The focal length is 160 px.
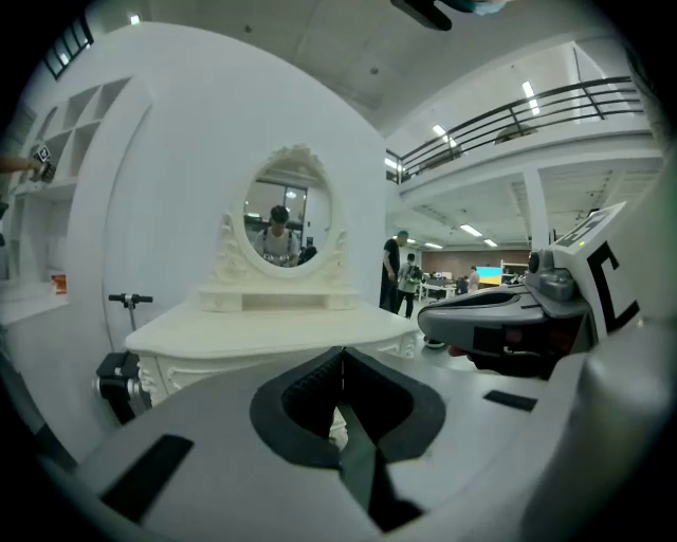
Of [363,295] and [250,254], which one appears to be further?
[363,295]

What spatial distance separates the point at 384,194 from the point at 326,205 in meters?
0.463

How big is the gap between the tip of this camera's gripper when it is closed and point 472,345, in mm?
92

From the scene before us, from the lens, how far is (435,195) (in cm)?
241.3

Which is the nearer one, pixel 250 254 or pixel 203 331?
pixel 203 331

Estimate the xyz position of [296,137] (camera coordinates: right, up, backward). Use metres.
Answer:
(-0.241, 0.712, -0.700)

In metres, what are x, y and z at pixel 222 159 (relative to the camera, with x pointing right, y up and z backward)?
(-0.555, 0.514, -0.557)

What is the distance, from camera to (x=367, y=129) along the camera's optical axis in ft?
3.098

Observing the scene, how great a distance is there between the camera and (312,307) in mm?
731

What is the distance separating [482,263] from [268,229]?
680.7cm

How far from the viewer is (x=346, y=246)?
34.35 inches

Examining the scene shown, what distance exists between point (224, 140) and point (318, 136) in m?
0.505

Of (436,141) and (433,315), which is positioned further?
(436,141)

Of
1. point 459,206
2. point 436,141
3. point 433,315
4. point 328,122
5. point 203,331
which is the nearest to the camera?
point 433,315

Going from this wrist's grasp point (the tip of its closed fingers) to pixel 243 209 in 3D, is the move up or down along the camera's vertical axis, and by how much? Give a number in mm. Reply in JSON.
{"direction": "up", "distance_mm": 330}

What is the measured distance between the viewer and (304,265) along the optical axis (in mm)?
779

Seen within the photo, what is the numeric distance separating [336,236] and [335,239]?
1.9 centimetres

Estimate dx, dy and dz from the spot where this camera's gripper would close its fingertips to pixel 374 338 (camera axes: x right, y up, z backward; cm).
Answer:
(9.7, -16.3, -36.2)

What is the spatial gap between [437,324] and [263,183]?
2.841 ft

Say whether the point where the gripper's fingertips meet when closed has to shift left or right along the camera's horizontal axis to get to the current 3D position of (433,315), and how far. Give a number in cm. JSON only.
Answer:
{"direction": "right", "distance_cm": 7.5}

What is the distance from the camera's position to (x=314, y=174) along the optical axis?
78.8 cm

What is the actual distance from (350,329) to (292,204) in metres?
0.661

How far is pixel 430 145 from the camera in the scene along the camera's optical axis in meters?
2.533

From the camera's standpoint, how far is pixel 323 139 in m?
0.771

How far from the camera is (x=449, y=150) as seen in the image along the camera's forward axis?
2.130m

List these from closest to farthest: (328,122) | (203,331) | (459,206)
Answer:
(203,331) → (328,122) → (459,206)

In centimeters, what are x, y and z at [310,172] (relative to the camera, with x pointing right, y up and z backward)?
(-16.7, 52.6, -77.9)
